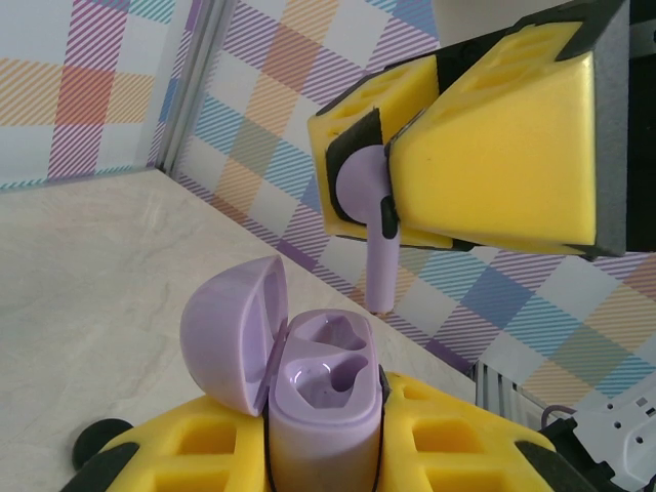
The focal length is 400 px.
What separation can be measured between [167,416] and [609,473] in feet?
1.44

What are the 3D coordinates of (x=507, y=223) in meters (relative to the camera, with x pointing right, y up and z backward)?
(0.033, 0.004, -0.072)

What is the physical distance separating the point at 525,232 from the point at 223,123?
79.6 centimetres

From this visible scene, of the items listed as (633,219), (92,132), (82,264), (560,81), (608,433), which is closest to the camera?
(560,81)

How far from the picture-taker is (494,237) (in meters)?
0.07

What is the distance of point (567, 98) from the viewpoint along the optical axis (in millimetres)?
67

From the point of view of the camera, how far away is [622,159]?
8.6 centimetres

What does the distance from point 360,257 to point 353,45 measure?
1.221 ft

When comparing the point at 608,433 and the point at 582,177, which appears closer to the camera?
the point at 582,177

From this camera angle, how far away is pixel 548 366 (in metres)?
0.70

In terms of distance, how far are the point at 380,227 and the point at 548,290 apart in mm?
702

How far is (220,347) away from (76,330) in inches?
16.78

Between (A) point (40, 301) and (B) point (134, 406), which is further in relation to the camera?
(A) point (40, 301)

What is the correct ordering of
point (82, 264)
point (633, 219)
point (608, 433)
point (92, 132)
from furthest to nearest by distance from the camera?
point (92, 132) > point (82, 264) > point (608, 433) > point (633, 219)

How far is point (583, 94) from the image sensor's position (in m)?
0.07

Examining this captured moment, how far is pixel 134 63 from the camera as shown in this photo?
25.62 inches

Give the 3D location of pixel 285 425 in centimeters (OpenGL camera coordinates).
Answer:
(-0.6, -2.8, -6.4)

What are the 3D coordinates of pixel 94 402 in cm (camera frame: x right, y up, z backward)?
(-20.6, -14.0, -36.1)

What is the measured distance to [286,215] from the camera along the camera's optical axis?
0.80 meters

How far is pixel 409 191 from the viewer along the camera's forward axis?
0.07 meters

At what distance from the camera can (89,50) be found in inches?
22.41

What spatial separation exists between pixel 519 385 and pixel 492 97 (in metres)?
0.79

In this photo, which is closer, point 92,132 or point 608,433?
point 608,433
